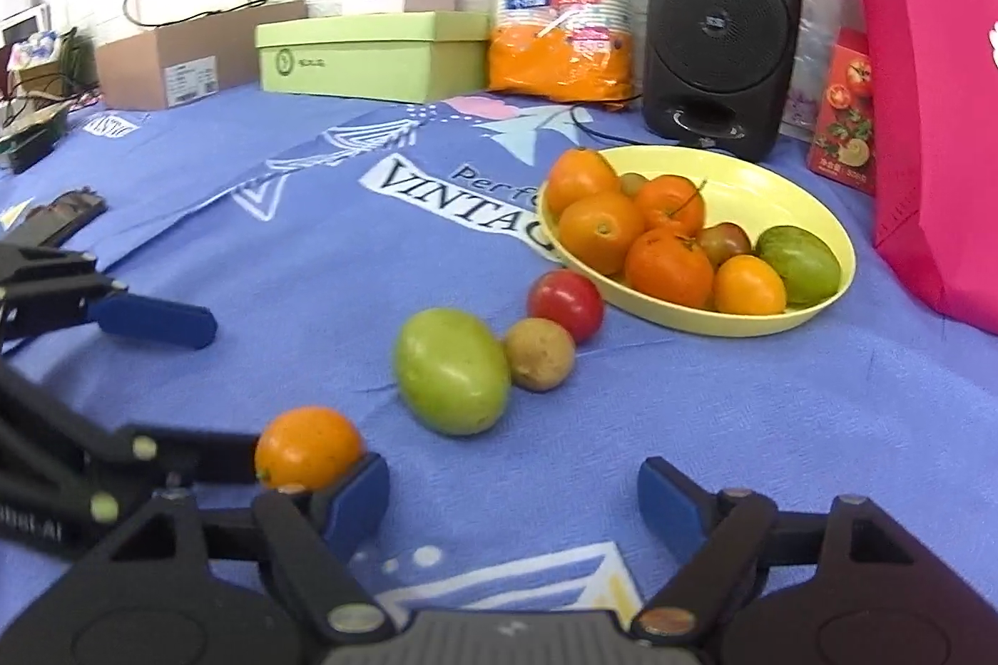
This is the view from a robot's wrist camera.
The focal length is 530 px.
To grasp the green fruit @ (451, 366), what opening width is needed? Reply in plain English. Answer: From the image, the width of the green fruit @ (451, 366) is estimated at 34 mm.
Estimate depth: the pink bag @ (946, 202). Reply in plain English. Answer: Relative to the camera, the pink bag @ (946, 202) sits at a depth of 203 mm.
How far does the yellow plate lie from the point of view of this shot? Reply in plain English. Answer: The z-distance from the camera to the yellow plate is 308 mm.
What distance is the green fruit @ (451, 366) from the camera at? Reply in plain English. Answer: The green fruit @ (451, 366) is at a depth of 153 mm.
